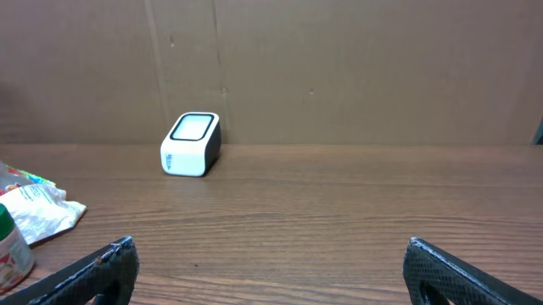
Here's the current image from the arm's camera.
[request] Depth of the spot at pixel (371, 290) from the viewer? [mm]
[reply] That's 282 mm.
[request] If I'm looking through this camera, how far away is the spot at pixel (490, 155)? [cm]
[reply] Roughly 54.5 cm.
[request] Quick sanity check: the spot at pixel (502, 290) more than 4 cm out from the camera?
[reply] Yes
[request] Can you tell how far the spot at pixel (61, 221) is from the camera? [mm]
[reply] The camera is 382 mm from the spot at pixel (61, 221).
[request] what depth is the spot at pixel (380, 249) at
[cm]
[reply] Close to 33.2 cm.
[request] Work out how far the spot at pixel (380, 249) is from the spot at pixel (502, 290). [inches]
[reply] Somewhere around 11.8 in.
